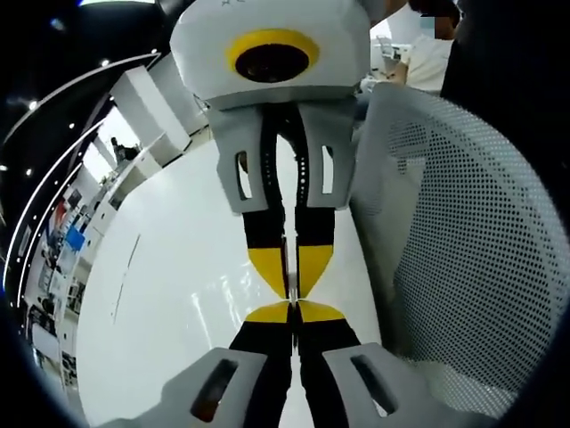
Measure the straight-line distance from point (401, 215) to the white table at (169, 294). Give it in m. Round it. 0.37
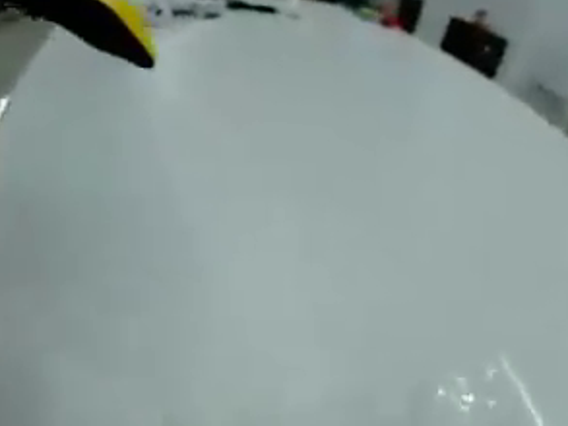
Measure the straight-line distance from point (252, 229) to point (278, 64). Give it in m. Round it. 0.40
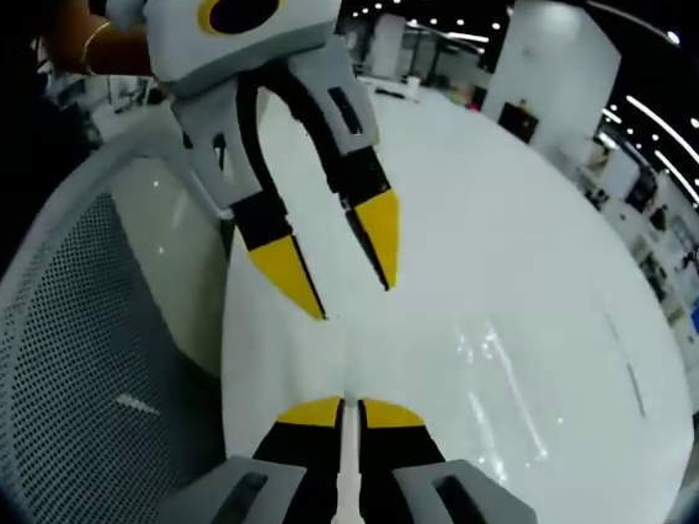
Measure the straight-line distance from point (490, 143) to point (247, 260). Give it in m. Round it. 0.88
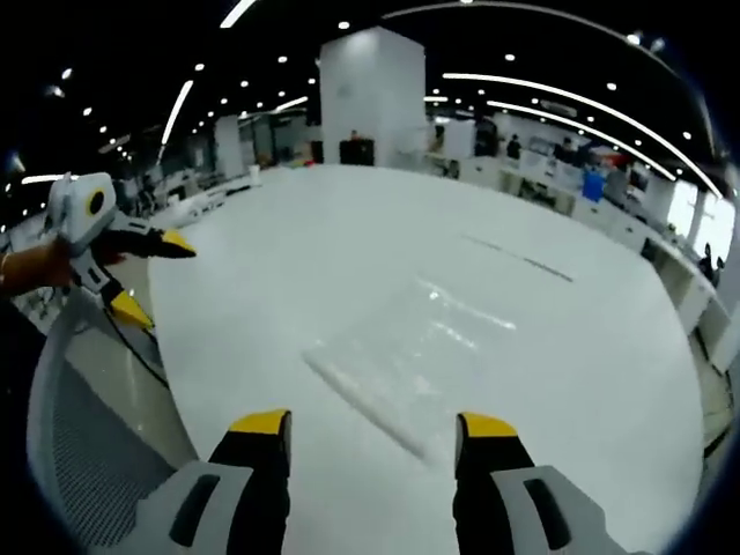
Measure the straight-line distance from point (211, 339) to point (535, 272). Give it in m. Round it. 0.54
